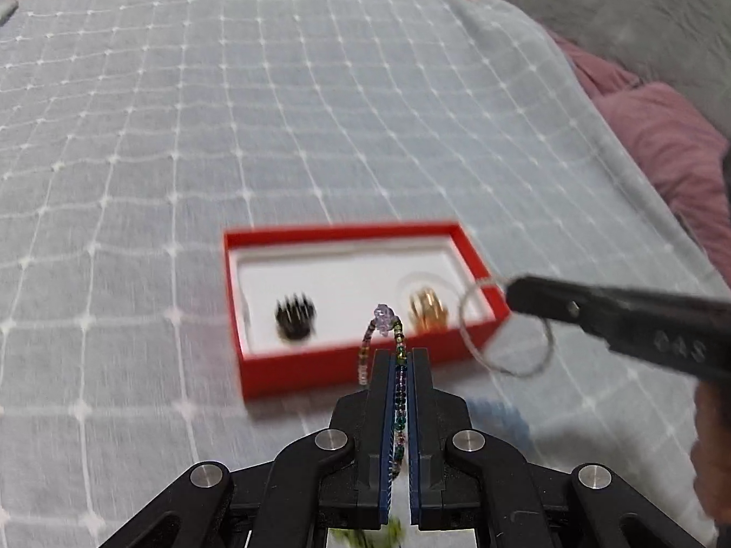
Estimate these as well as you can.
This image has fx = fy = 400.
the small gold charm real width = 2.3 cm
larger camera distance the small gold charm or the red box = The small gold charm
